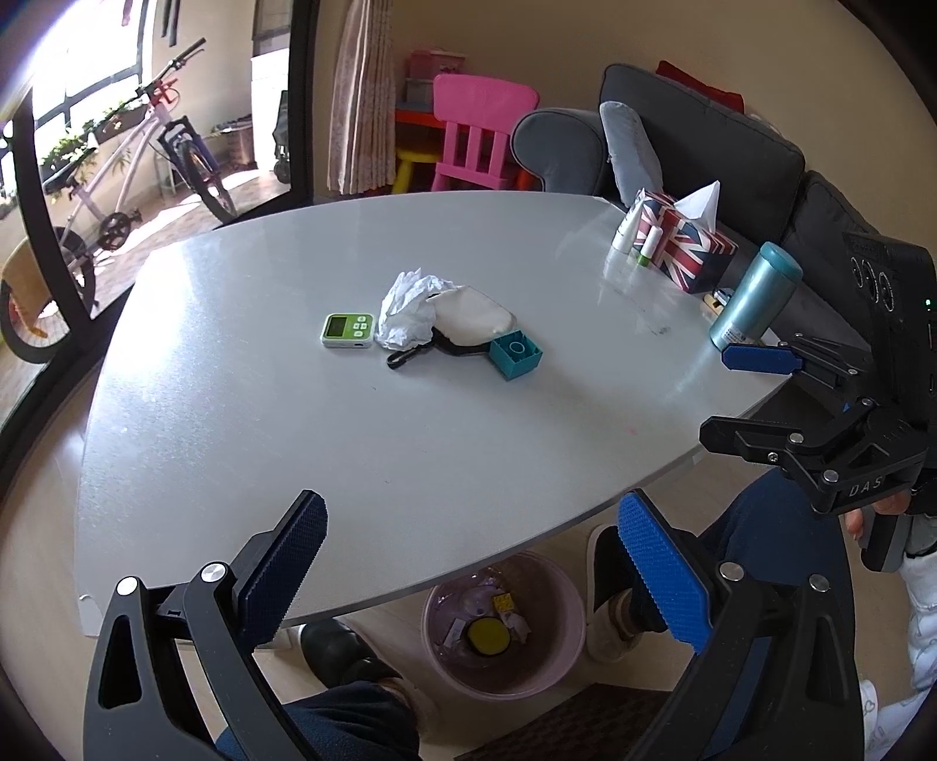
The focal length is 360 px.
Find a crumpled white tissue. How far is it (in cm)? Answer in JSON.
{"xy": [409, 309], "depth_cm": 27.4}
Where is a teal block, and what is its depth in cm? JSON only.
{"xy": [516, 354], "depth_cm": 29.3}
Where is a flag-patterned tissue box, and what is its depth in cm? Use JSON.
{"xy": [691, 251], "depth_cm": 43.2}
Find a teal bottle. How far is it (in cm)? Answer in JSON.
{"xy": [752, 298], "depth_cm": 32.5}
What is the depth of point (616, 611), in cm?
49.5
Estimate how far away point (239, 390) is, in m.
0.25
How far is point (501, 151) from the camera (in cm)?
101.0
